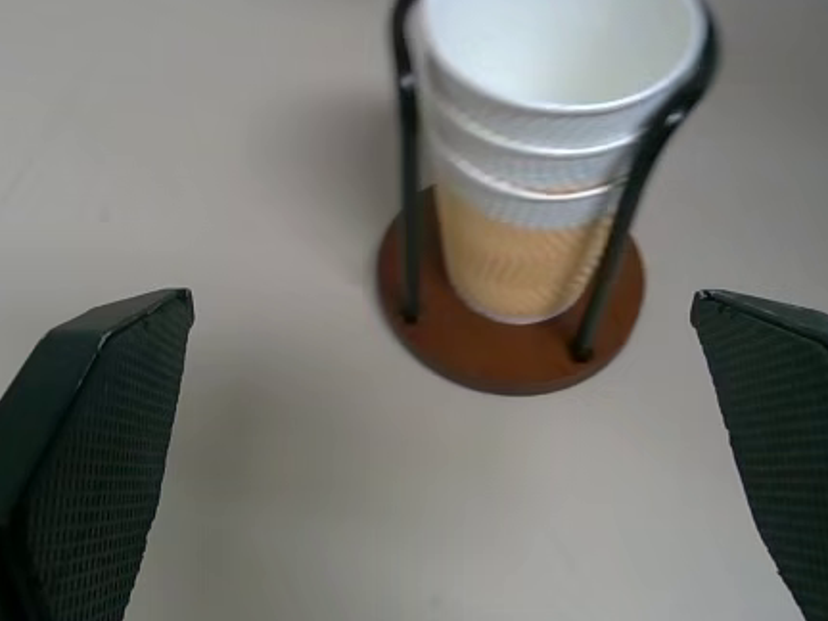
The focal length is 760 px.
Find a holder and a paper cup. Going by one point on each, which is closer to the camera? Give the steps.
Holder: pixel (491, 357), depth ~ 27.5 cm
Paper cup: pixel (556, 41), depth ~ 23.5 cm
Depths: 23.5 < 27.5
Closer to the camera: paper cup
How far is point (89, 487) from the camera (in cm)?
7.0
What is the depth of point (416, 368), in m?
0.286
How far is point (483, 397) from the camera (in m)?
0.278
